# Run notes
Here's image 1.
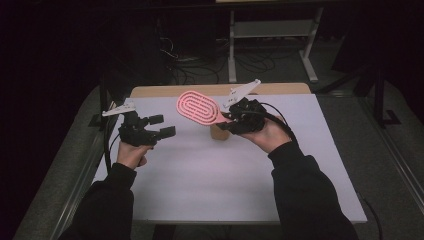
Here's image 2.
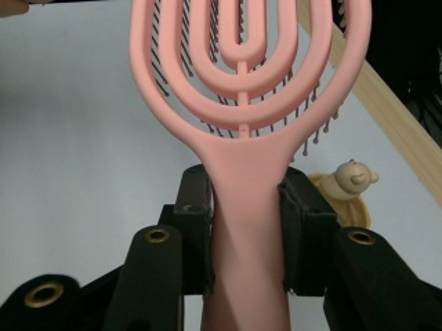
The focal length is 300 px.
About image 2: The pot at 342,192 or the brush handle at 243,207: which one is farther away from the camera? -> Farther: the pot
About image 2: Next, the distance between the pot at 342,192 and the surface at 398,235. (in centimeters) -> Estimated: 13 centimeters.
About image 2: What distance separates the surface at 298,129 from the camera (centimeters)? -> 8 centimeters, roughly.
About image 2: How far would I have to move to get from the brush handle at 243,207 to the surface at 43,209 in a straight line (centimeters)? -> I get 27 centimeters.
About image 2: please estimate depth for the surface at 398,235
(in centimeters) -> 33 centimeters.
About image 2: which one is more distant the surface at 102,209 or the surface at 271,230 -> That would be the surface at 102,209.
